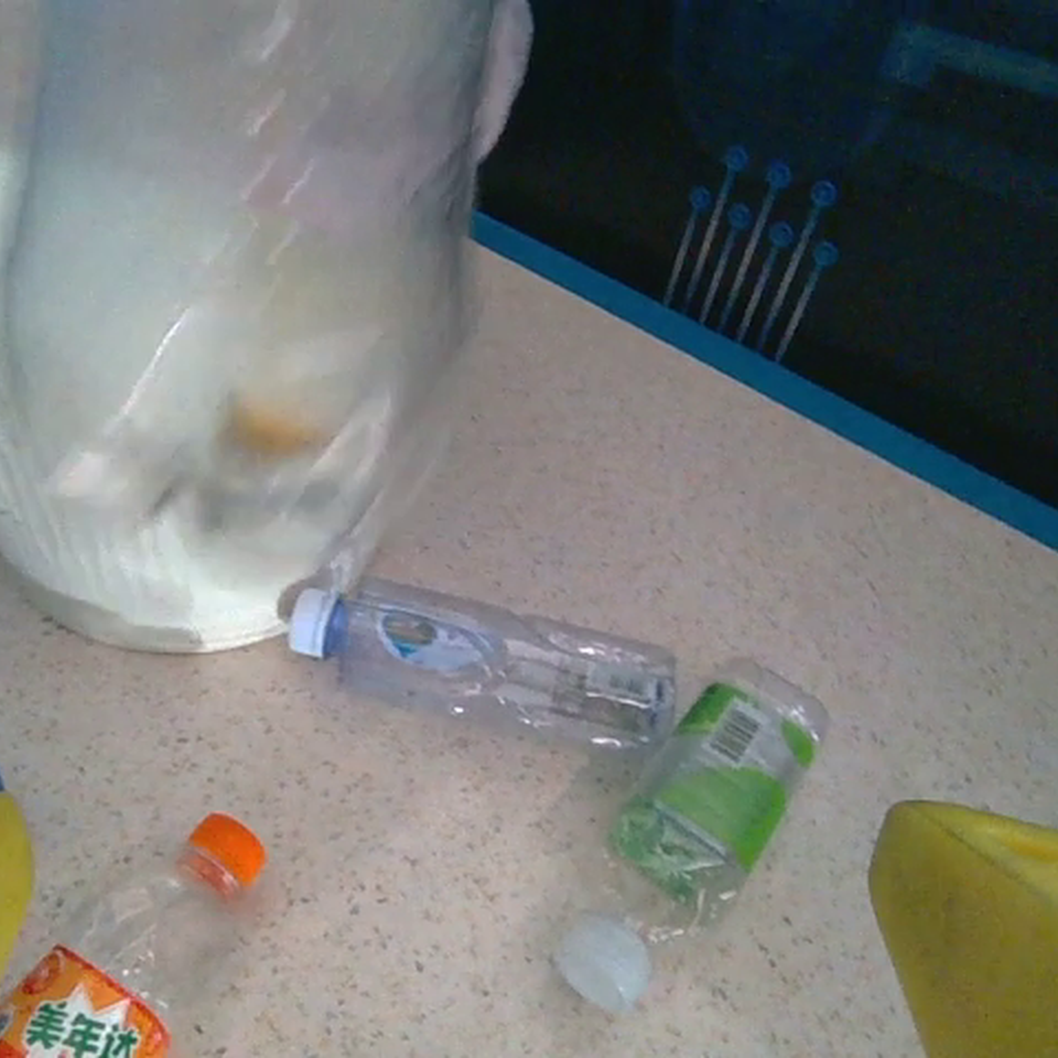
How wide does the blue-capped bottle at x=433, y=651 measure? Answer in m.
Approximately 0.053 m.
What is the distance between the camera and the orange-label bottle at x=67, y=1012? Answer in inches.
Close to 10.4 in.
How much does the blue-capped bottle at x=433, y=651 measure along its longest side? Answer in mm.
Around 180 mm long.
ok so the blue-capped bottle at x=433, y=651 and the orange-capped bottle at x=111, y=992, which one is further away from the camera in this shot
Probably the blue-capped bottle.
